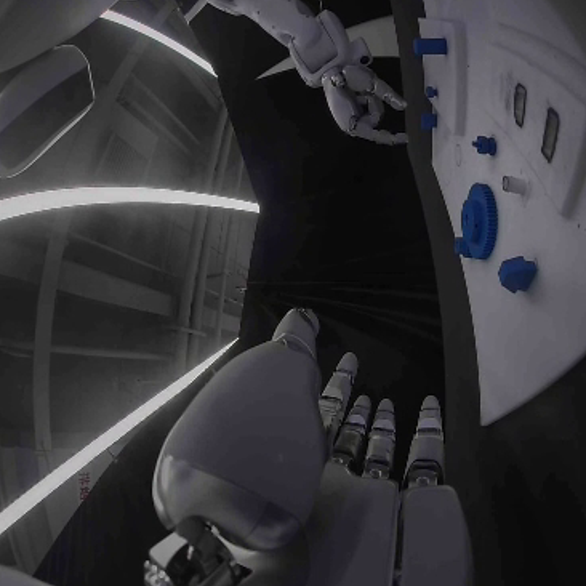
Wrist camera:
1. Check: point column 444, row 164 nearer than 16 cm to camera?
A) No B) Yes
A
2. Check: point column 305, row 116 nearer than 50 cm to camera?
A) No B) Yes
A
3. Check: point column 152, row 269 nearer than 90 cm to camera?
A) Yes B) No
B
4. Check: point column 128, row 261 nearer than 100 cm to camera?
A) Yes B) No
B
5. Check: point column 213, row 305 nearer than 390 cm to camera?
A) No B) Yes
B
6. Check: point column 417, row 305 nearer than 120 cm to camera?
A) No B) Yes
B
